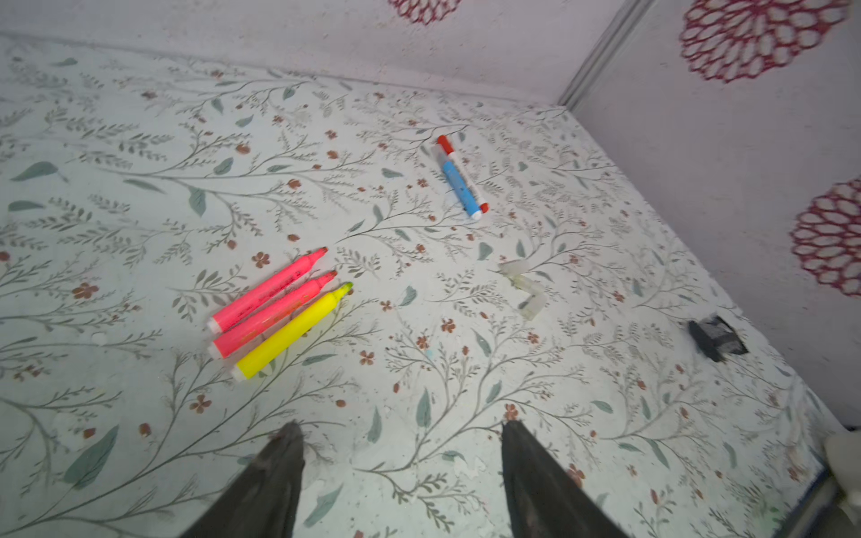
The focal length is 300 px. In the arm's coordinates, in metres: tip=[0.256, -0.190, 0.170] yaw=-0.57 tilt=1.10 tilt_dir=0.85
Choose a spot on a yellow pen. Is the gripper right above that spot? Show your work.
Yellow pen: at (261, 355)
Where the gripper would land: (336, 471)
Gap right in the picture ≈ -0.068 m
Gap up in the picture ≈ 0.071 m
Picture right, in the arm's axes = (cos(yaw), sin(yaw)) = (cos(-0.57), sin(-0.57)) = (0.842, -0.540)
Picture up, in the arm's axes = (-sin(yaw), cos(yaw)) = (0.540, 0.842)
Move = gap right × picture right + gap up × picture up = -0.068 × (0.842, -0.540) + 0.071 × (0.540, 0.842) = (-0.019, 0.097) m
New position = tip + move = (0.256, -0.190) + (-0.019, 0.097) = (0.237, -0.093) m
Length of the move = √((-0.019)² + 0.097²) = 0.099 m
Lined up (within 0.02 m)? 0.099 ≥ 0.02, so no
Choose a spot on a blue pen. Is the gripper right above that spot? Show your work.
Blue pen: at (450, 171)
Where the gripper would land: (336, 471)
Gap right in the picture ≈ 0.121 m
Gap up in the picture ≈ 0.349 m
Picture right, in the arm's axes = (cos(yaw), sin(yaw)) = (cos(-0.57), sin(-0.57)) = (0.842, -0.540)
Picture up, in the arm's axes = (-sin(yaw), cos(yaw)) = (0.540, 0.842)
Move = gap right × picture right + gap up × picture up = 0.121 × (0.842, -0.540) + 0.349 × (0.540, 0.842) = (0.290, 0.229) m
New position = tip + move = (0.256, -0.190) + (0.290, 0.229) = (0.546, 0.039) m
Length of the move = √(0.290² + 0.229²) = 0.370 m
Lined up (within 0.02 m)? 0.370 ≥ 0.02, so no
